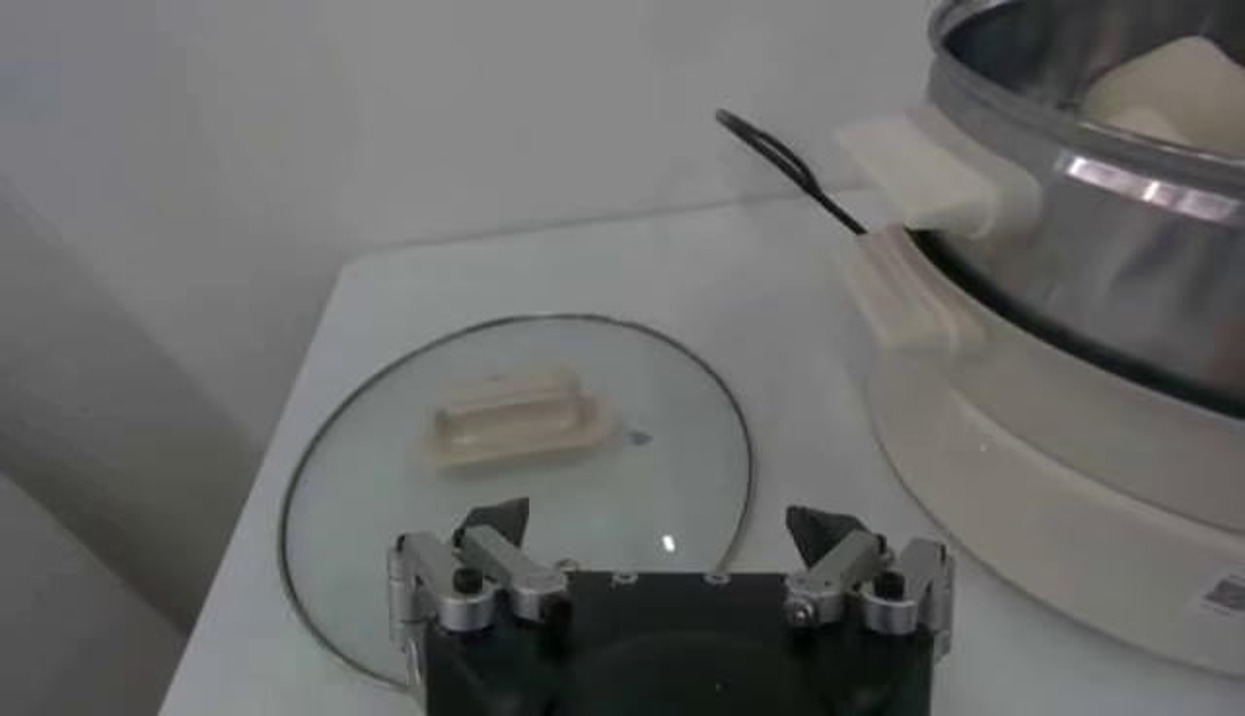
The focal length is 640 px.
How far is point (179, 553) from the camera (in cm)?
80.0
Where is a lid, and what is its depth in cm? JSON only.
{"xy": [565, 411], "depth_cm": 36.7}
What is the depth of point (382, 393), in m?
0.447
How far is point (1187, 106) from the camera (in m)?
0.287
